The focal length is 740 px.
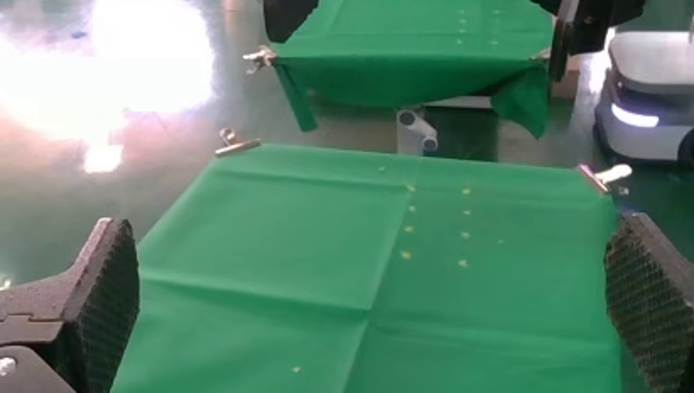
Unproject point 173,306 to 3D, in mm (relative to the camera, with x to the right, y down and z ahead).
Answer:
(-204, 128, 852)

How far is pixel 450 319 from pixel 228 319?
0.821ft

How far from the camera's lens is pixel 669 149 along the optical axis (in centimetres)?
229.6

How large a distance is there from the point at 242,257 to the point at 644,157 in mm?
1796

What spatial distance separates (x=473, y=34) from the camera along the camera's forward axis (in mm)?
1601

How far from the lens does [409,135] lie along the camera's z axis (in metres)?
1.630

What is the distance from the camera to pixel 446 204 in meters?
1.026

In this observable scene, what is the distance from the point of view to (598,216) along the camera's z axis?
3.272 feet

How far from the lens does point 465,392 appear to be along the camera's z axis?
0.740 m

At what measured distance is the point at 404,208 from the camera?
1021 mm

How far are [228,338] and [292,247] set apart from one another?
179 mm

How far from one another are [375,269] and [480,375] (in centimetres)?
20.2

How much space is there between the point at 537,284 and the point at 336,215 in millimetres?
282

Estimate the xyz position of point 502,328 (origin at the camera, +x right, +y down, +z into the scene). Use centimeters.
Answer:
(17.1, 14.6, 81.8)

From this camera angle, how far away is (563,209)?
3.322 feet

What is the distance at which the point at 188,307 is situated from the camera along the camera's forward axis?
848 mm

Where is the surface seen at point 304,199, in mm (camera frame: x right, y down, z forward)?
(-60, 5, 1038)

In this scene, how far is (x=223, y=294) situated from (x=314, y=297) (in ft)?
0.355
